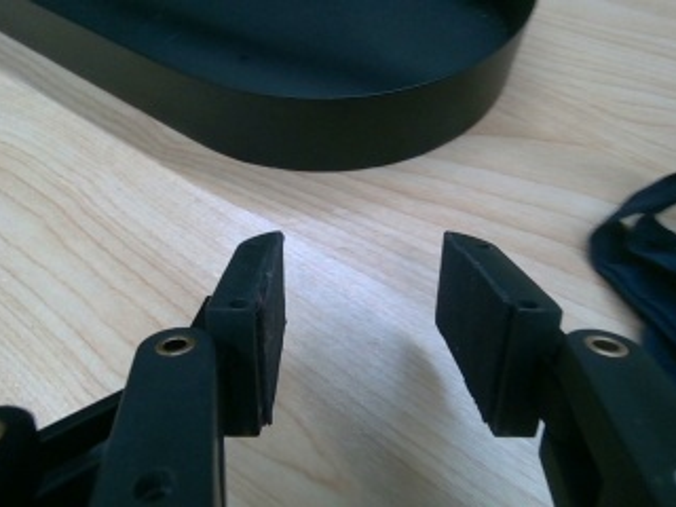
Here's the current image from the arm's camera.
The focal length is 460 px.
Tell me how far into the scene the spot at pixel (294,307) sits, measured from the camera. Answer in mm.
125
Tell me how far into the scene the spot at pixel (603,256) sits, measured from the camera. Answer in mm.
131
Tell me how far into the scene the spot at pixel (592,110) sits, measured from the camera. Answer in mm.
169
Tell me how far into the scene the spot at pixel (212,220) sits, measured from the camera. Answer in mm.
140
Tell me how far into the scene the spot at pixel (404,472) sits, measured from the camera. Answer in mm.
103
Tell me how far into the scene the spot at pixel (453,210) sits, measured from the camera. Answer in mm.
143
